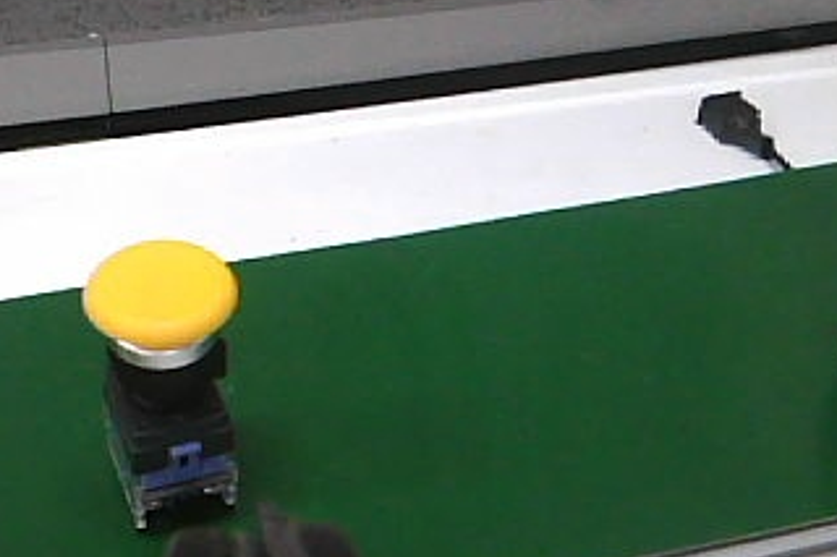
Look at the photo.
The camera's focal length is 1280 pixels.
Question: Does the yellow button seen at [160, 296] measure wider than 3 inches? Answer in JSON.
Answer: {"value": false}

Question: Is it left or right that the yellow button needs to move in order to be horizontally centred in the image? Answer in JSON.
Answer: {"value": "right"}

